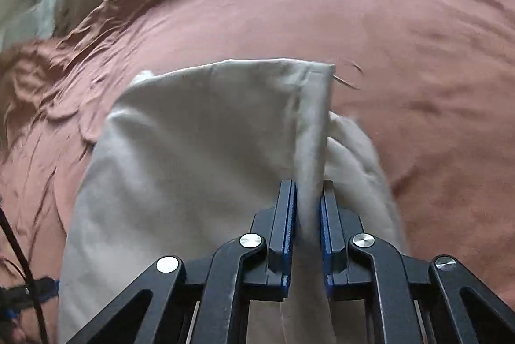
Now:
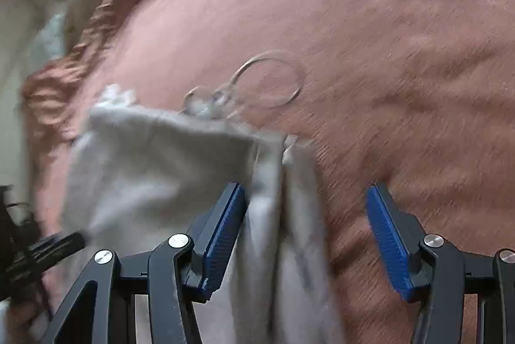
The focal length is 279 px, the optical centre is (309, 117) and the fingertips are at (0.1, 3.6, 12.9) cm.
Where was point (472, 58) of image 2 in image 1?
[461, 90]
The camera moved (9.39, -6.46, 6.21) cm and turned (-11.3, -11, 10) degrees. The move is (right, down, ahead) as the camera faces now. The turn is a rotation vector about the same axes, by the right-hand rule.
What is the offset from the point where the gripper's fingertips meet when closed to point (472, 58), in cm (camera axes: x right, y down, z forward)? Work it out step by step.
Same point in image 1: (461, 90)
Lens distortion: too large to triangulate
Depth: about 15.1 cm
Right of the camera: about 10.3 cm
Down from the camera: about -3.7 cm
From the fingertips = (right, down, depth) - fingertips = (10.3, -3.7, 15.1) - (0.1, 3.6, 12.9) = (10.2, -7.3, 2.2) cm
Is that point where the fingertips would close? no
